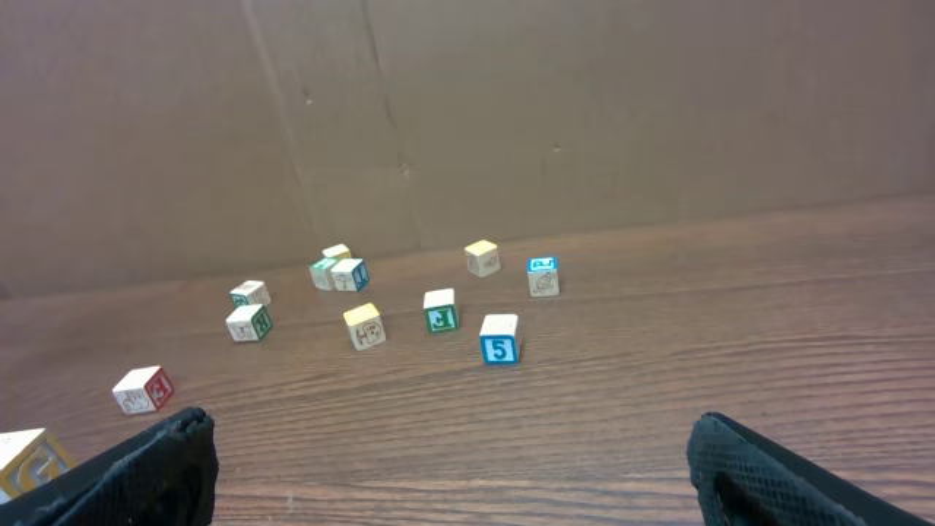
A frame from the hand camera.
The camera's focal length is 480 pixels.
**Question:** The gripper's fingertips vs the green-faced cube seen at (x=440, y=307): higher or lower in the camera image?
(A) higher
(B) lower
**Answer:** (B) lower

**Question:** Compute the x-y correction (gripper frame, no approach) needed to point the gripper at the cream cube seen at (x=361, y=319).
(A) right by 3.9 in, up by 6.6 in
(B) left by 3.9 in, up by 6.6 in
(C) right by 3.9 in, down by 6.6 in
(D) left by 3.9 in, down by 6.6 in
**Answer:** (D) left by 3.9 in, down by 6.6 in

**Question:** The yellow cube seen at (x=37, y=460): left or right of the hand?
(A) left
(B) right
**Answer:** (A) left

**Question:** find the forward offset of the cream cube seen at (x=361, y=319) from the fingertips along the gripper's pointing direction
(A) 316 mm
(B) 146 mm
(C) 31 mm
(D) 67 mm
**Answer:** (A) 316 mm

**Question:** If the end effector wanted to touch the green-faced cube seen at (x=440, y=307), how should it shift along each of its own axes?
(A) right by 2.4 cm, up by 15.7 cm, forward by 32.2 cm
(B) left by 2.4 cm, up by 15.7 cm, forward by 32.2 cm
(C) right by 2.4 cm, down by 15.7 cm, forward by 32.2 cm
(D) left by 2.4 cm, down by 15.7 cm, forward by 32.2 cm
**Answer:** (D) left by 2.4 cm, down by 15.7 cm, forward by 32.2 cm

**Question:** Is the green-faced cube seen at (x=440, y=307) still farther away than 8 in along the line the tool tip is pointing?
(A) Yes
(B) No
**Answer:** (A) Yes

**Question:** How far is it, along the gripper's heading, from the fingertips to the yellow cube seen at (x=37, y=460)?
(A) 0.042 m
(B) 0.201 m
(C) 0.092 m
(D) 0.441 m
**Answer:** (C) 0.092 m

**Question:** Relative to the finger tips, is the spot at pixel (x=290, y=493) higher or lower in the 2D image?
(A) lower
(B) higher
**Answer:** (A) lower

